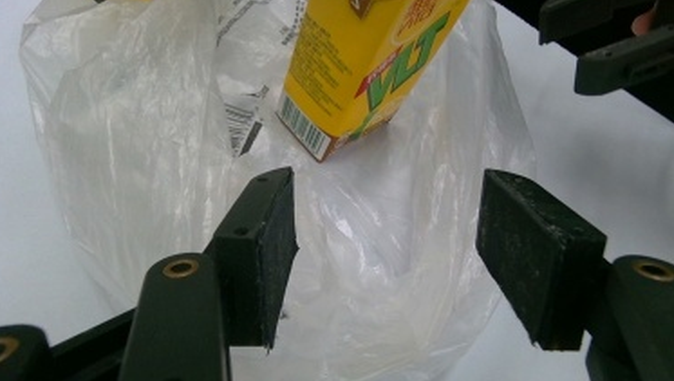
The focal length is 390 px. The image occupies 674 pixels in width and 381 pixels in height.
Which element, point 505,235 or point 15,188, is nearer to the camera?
point 505,235

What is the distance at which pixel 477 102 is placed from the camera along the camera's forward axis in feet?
0.797

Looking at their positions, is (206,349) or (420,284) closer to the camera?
(206,349)

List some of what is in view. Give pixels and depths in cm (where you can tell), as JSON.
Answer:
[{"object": "yellow drink carton", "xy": [364, 58], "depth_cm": 16.0}, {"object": "crumpled clear plastic bag", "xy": [149, 139]}]

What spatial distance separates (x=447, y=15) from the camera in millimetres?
177

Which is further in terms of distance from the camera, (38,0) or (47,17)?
(38,0)

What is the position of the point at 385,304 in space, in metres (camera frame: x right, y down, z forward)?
(0.024, 0.056, 0.191)

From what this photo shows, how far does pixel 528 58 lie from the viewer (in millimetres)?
339

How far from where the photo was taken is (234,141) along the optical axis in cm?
20.6

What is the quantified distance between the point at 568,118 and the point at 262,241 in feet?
1.053

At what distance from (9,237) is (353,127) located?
155mm

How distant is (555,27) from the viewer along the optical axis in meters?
0.214

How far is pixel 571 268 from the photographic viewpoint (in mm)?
69

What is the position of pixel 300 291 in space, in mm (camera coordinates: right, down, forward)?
(-17, 47, 182)

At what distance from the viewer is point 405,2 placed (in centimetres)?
13.8

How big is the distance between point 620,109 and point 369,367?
0.331m

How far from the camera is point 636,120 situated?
341 mm

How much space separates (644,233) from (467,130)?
15.4 cm
